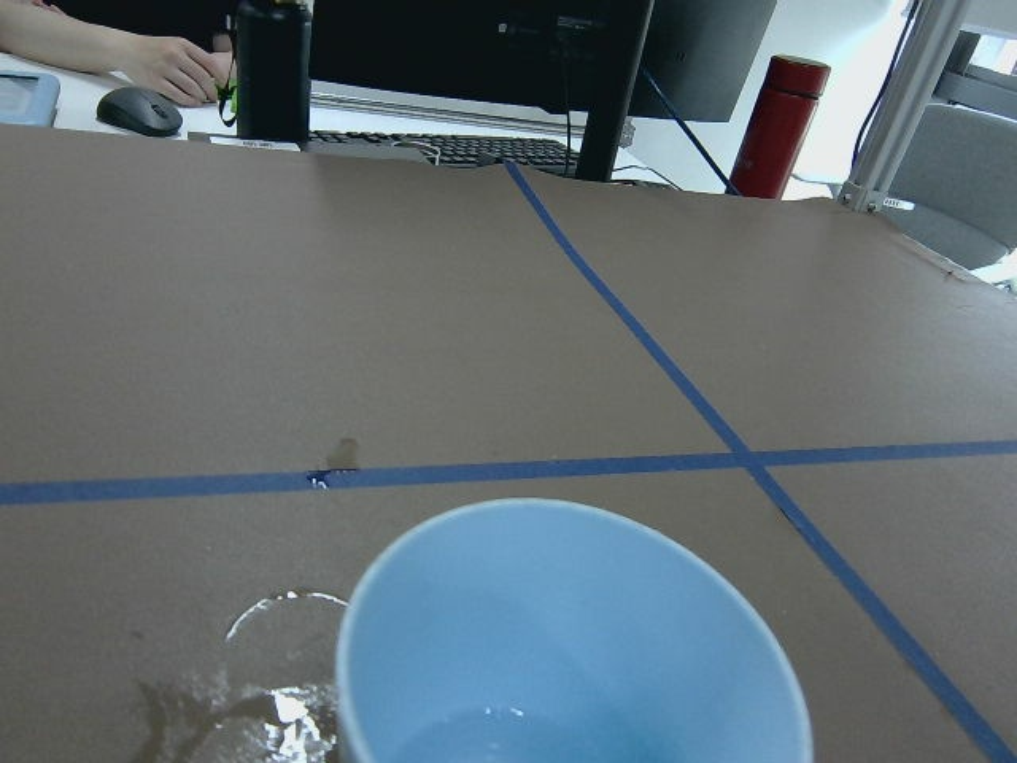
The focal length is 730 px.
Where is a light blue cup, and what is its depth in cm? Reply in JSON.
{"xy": [525, 628], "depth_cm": 16.2}
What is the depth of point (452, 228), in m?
0.51
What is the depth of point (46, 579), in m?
0.21
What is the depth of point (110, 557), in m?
0.22
